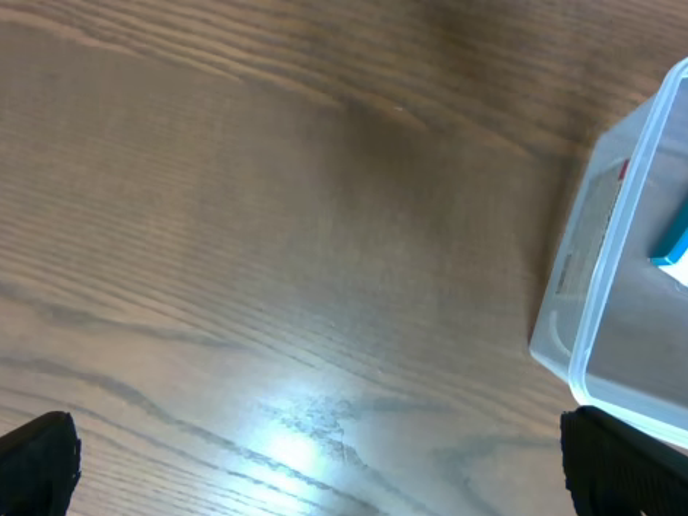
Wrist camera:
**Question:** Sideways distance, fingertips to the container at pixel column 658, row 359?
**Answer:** 0.217m right

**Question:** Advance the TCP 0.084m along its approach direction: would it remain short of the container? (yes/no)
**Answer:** Yes

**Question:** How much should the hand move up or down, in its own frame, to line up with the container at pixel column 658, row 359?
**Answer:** 0.125m down

